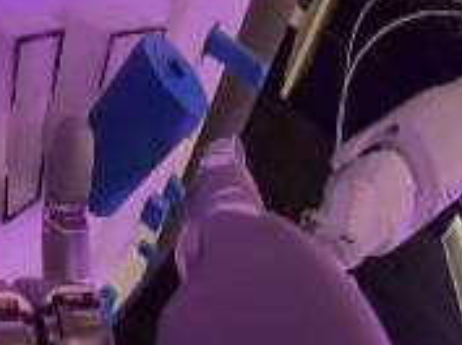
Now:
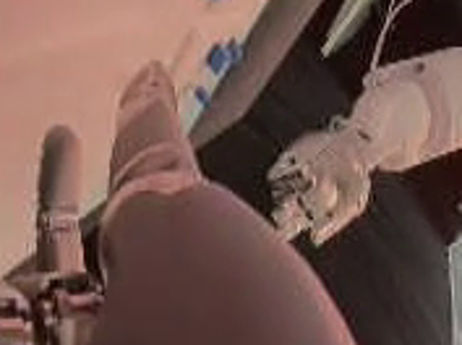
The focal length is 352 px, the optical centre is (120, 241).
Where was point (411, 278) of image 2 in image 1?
[410, 290]
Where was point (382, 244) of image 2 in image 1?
[375, 267]
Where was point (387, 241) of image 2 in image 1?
[380, 262]
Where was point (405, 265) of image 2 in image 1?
[402, 279]
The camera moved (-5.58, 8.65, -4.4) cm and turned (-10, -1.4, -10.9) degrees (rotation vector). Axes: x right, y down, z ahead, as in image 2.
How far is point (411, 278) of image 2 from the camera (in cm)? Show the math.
Match in image 1: (410, 290)
Lens distortion: too large to triangulate
Depth by eye ≈ 170.4 cm
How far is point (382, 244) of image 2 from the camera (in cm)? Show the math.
Match in image 1: (375, 267)
Lens distortion: too large to triangulate
Depth by eye ≈ 165.5 cm
